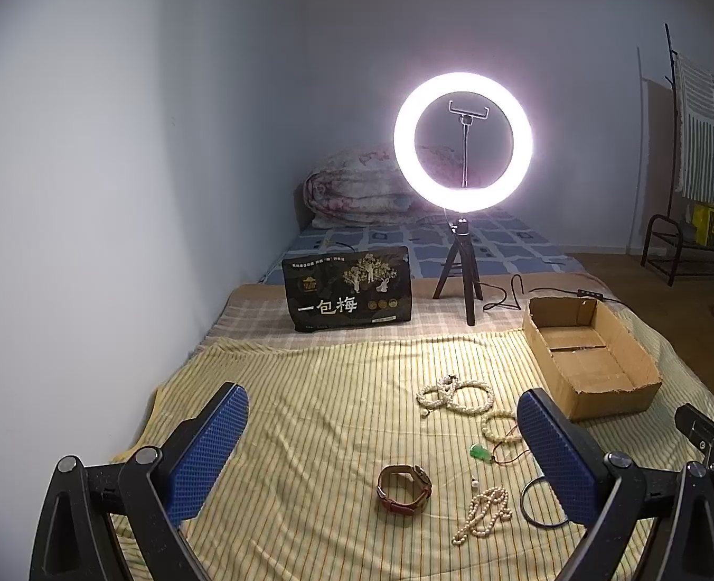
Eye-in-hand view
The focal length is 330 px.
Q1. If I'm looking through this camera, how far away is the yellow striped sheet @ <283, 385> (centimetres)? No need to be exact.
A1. 48 centimeters

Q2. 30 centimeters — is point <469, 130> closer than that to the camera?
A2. Nope

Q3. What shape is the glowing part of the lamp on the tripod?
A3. It is a round ring.

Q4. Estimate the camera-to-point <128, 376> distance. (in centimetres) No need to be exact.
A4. 39 centimeters

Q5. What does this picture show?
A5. It shows a bed in a dim room with a lit lamp on a tripod, a black package, an open box and several pieces of jewelry laid on a striped sheet, with black and blue gripper fingers in the foreground.

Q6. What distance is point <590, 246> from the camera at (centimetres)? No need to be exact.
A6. 181 centimeters

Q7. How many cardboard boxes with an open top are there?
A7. There is one open cardboard box.

